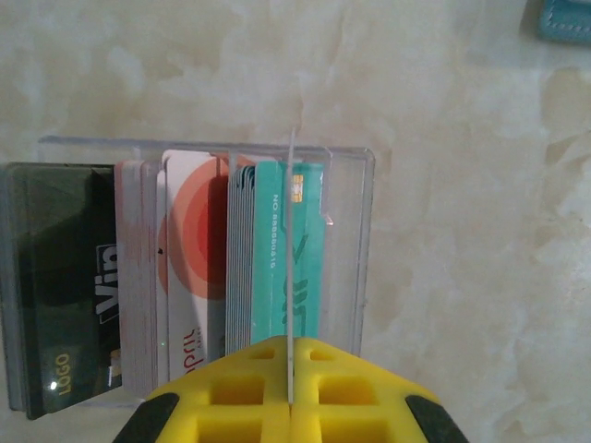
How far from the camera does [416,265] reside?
0.561ft

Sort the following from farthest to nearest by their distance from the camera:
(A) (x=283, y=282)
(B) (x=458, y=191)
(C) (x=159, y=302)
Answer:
(B) (x=458, y=191) > (A) (x=283, y=282) > (C) (x=159, y=302)

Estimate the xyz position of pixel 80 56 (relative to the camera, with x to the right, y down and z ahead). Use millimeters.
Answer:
(-107, -86, 184)

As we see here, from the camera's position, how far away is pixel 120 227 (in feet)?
0.392

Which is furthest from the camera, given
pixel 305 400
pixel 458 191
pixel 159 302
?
pixel 458 191

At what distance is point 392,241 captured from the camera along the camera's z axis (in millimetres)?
171

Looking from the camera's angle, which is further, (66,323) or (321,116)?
(321,116)

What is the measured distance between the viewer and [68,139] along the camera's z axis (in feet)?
0.631

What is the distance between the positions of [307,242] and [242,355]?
0.075 m

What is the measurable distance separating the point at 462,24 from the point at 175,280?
0.508 ft

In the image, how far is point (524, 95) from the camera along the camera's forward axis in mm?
152

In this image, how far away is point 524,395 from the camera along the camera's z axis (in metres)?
0.171

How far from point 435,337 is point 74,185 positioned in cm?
16.7

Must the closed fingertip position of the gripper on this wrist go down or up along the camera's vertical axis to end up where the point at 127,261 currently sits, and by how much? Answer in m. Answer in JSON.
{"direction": "up", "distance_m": 0.022}

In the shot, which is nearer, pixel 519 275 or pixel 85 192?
pixel 85 192

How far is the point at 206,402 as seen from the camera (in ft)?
0.207

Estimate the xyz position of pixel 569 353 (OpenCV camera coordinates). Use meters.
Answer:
(0.128, 0.059, 0.165)

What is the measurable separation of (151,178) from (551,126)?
16.1 centimetres

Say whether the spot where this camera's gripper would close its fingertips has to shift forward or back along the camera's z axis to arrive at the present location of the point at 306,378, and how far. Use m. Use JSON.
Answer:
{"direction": "back", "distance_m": 0.025}

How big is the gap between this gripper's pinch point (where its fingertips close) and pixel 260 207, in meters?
0.050

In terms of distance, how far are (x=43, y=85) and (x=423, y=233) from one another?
0.684 feet

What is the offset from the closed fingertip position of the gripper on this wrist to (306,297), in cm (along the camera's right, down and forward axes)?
(0.6, -0.3, 6.2)

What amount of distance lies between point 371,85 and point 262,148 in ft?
0.188

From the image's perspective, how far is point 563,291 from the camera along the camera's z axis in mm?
161

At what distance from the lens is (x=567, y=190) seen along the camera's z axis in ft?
0.508

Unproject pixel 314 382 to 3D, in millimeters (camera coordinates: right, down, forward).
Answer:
(5, 30, 69)
